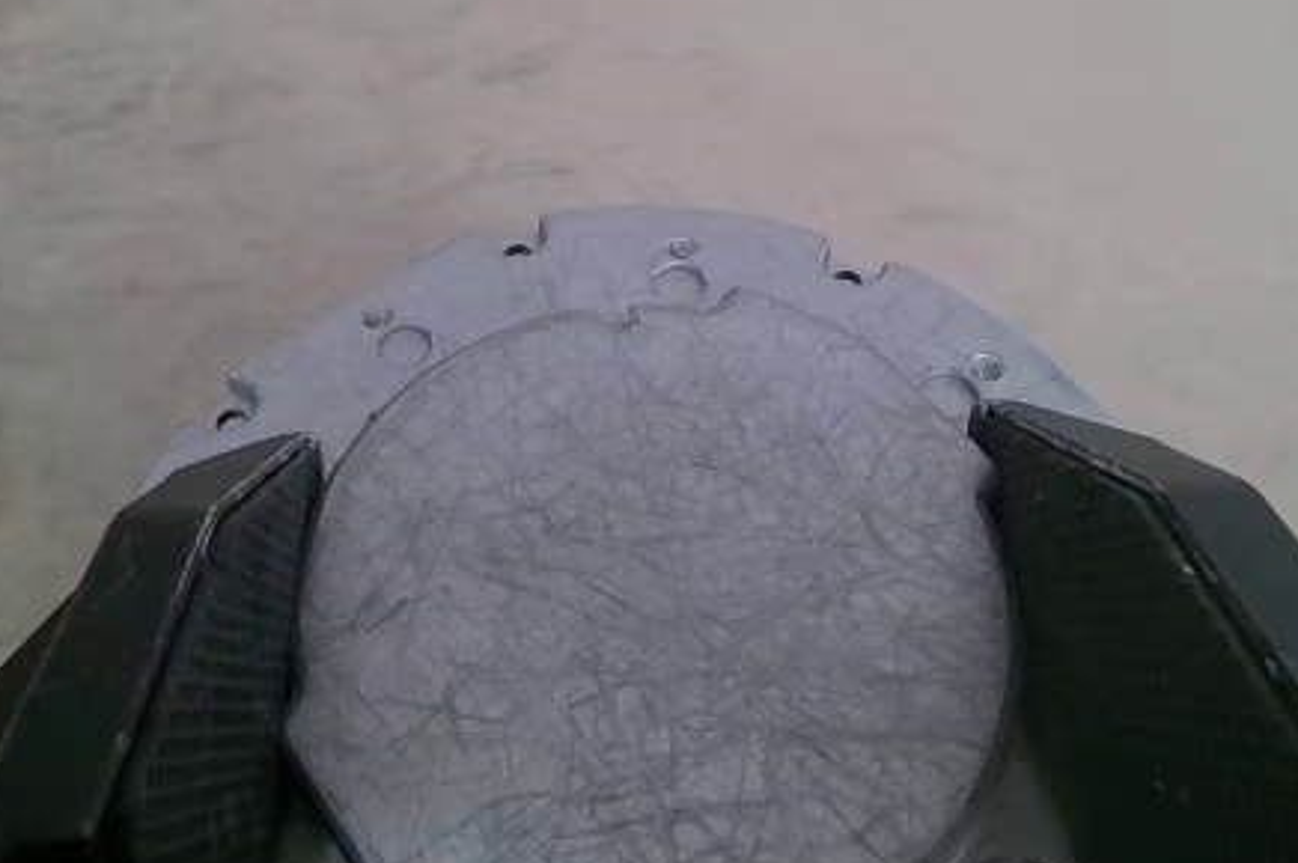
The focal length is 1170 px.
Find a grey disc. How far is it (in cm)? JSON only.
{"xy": [653, 700], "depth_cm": 8.4}
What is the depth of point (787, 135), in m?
0.17
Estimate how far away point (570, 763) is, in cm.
8.1
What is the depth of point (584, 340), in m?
0.10
